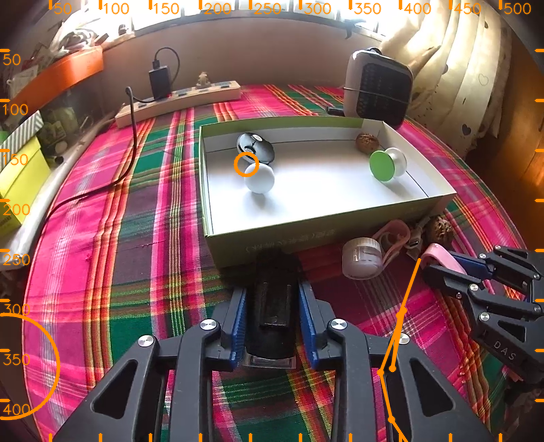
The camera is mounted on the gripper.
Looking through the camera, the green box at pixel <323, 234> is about thirteen centimetres away.
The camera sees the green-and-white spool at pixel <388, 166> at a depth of eighteen centimetres.
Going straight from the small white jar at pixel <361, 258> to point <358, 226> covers three centimetres.
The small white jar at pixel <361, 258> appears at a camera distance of twelve centimetres.
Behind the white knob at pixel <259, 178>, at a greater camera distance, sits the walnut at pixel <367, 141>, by six centimetres.
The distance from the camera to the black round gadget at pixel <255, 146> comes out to nineteen centimetres.
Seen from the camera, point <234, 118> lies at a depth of twenty-seven centimetres.
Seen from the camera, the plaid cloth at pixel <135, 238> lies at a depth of fourteen centimetres.
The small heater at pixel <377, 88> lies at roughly twenty-three centimetres from the camera.
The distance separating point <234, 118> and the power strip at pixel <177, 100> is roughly fourteen centimetres.
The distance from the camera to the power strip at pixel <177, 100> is thirty centimetres.
